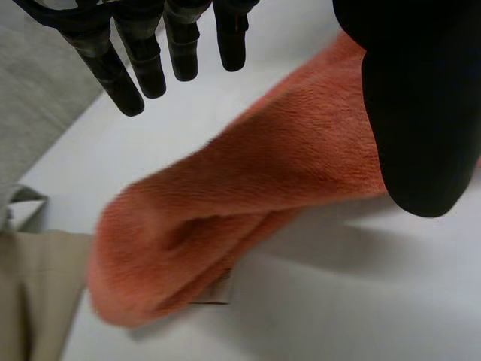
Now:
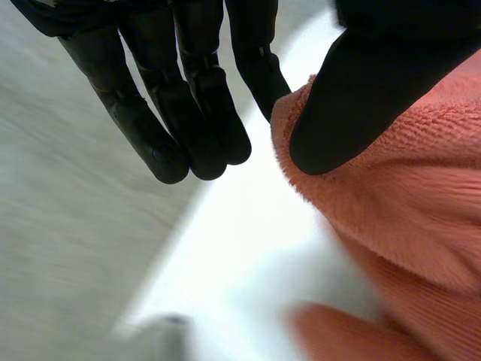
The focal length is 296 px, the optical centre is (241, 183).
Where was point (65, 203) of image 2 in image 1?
out of view
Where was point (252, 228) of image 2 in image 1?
[138, 122]
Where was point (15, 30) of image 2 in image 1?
out of view
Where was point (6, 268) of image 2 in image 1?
out of view
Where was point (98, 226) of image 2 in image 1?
out of view
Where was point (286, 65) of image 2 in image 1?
out of view
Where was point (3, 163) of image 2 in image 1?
out of view
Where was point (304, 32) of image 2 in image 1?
out of view
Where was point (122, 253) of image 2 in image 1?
out of view
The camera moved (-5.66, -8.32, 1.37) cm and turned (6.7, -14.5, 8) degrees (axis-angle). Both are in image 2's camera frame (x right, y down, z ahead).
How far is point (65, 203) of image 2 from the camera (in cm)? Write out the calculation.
In image 1: out of view, so can't triangulate
Depth ≈ 47.5 cm
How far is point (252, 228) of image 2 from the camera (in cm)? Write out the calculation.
In image 1: (138, 122)
Lens distortion: small
Without the rotation = (138, 122) rotated by (-6.7, 14.5, -8) degrees = (213, 169)
Parallax in y = 169 − 228 = -59 px
Pixels from centre = 169 − 183 = -14 px
Depth = (focal length × move down − pixels from centre × move ahead) / parallax = (296 × (-8.32) − (-14) × 1.37) / (-59) = (-2462.72 − (-19.18)) / (-59) = -2443.54 / (-59) = 41.4 cm
